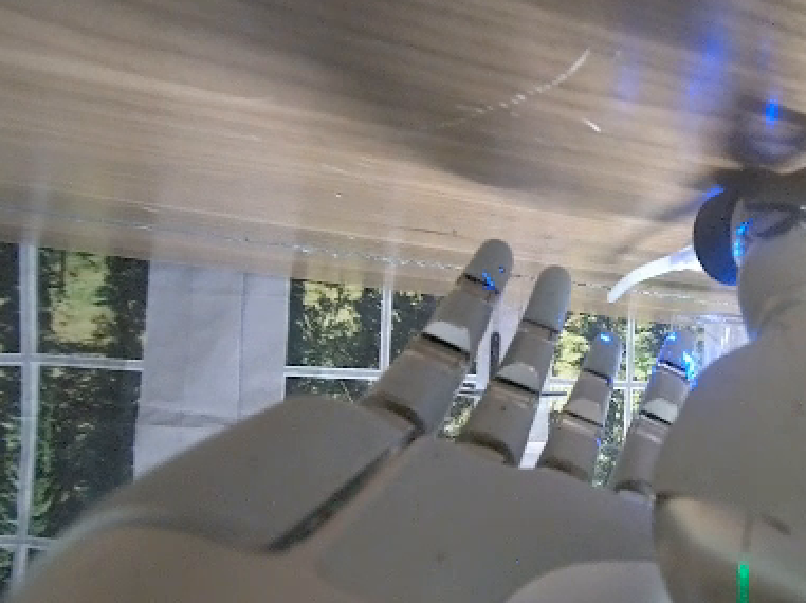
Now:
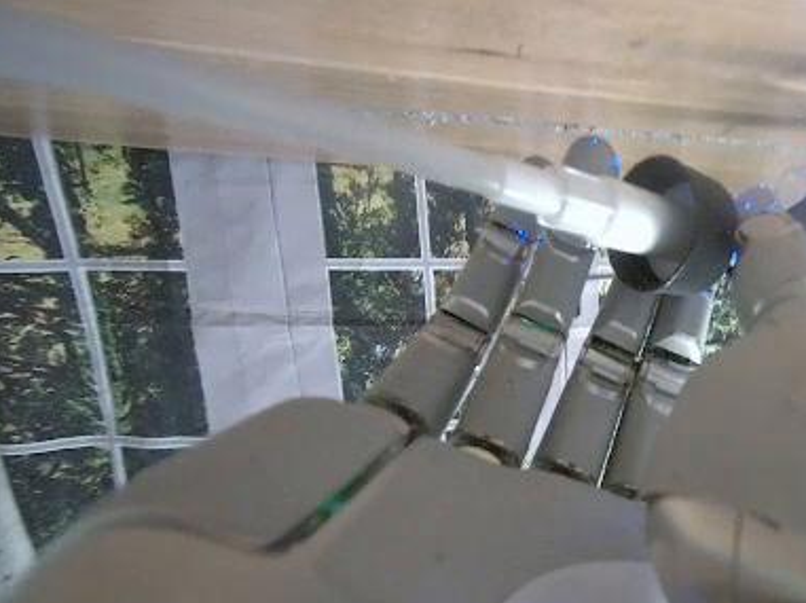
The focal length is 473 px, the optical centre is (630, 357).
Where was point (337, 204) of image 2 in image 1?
[304, 316]
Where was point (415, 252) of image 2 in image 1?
[374, 363]
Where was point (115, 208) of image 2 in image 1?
[85, 308]
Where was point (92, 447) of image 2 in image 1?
out of view
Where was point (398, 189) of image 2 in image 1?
[366, 305]
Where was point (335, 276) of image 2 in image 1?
[291, 382]
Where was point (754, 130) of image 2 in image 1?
[670, 289]
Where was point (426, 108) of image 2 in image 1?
[384, 256]
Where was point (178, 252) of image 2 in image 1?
[138, 353]
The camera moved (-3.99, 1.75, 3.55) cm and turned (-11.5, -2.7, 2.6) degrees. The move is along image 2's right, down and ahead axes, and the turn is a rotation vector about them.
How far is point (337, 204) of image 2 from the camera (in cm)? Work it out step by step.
Match in image 1: (304, 316)
Lens distortion: small, but non-square pixels can throw off triangulation
Depth ≈ 56.1 cm
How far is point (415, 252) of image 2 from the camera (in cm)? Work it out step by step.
Match in image 1: (374, 363)
Lens distortion: small, but non-square pixels can throw off triangulation
Depth ≈ 58.5 cm
